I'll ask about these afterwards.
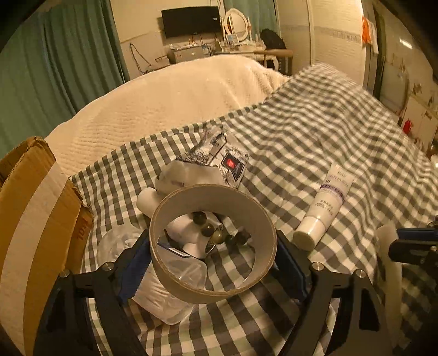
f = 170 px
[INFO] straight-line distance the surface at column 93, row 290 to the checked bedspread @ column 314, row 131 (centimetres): 27.9
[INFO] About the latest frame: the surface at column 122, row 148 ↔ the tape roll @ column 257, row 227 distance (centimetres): 24.1
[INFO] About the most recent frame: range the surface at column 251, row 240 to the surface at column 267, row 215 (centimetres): 3.2
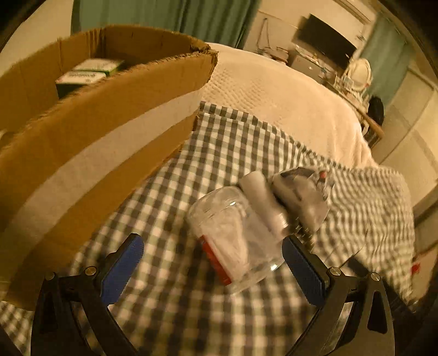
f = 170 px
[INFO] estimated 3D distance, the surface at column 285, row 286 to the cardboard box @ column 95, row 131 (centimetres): 19.6
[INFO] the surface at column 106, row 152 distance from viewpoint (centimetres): 8.5
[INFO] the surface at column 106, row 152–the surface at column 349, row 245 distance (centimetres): 29.9
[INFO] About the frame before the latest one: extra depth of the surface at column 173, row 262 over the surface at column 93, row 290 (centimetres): 7.5
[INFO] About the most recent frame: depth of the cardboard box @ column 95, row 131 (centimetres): 6.7
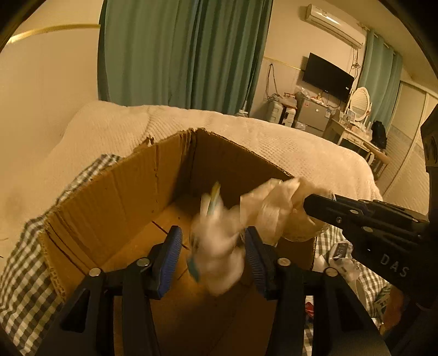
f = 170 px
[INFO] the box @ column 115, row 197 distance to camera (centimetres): 17.6
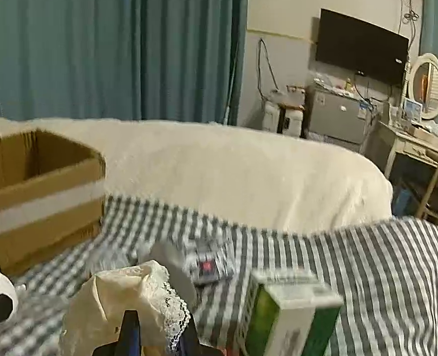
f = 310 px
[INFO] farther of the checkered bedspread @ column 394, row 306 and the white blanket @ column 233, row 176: white blanket
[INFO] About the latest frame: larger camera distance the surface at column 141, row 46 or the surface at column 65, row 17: surface at column 141, row 46
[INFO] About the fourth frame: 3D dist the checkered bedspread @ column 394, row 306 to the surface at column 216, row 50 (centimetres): 232.6
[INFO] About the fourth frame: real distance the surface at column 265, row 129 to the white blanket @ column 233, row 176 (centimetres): 145.1
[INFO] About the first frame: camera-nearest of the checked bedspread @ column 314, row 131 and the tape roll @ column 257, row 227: tape roll
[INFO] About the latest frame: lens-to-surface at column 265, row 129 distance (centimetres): 204.3
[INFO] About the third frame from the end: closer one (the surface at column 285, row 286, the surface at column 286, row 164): surface at column 285, row 286
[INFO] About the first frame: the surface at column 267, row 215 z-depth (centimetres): 11.4
